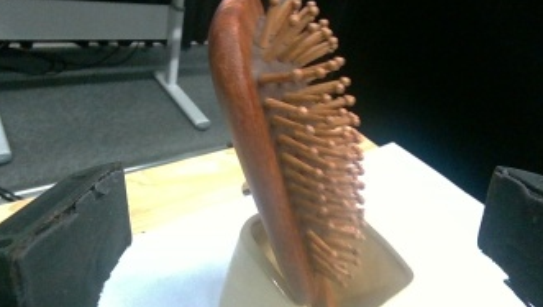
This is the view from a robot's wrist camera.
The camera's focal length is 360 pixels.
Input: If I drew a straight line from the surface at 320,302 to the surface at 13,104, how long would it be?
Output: 1.64 meters.
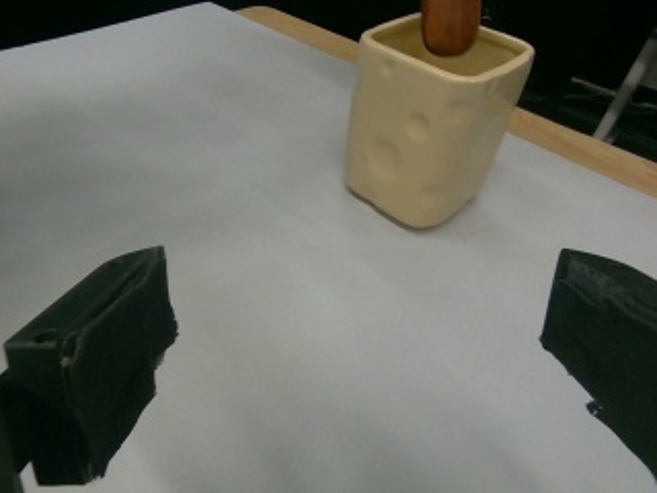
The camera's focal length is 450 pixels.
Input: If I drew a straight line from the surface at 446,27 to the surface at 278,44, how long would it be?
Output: 0.32 meters.
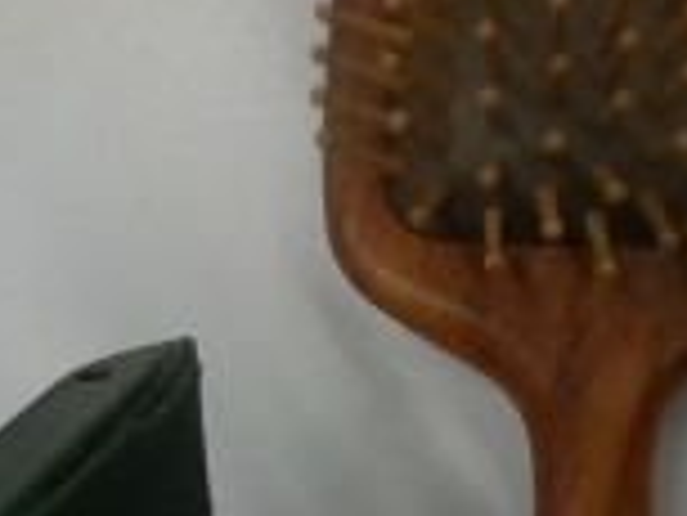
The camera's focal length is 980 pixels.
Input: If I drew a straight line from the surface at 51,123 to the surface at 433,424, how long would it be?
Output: 0.08 meters.
